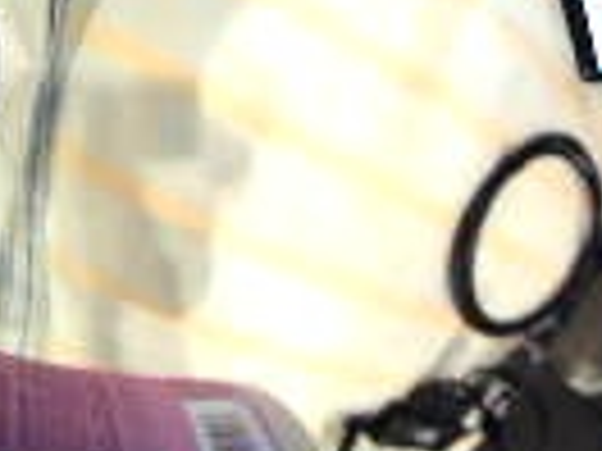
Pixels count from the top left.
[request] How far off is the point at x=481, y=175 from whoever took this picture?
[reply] 0.206 m
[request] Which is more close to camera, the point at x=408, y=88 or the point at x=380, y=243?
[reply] the point at x=408, y=88
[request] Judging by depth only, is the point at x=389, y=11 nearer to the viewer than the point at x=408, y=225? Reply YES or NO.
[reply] YES
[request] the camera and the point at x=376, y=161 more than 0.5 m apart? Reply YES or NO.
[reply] NO
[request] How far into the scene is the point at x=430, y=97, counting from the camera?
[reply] 0.182 m
